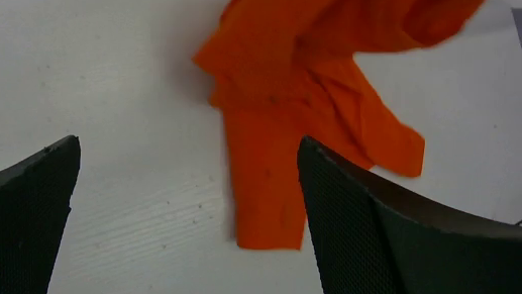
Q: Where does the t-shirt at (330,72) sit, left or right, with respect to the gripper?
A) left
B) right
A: B
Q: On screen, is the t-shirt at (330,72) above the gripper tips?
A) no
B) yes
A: B
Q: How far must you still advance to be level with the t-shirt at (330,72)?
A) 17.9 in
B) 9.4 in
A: B
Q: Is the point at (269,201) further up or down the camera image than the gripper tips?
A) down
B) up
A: A
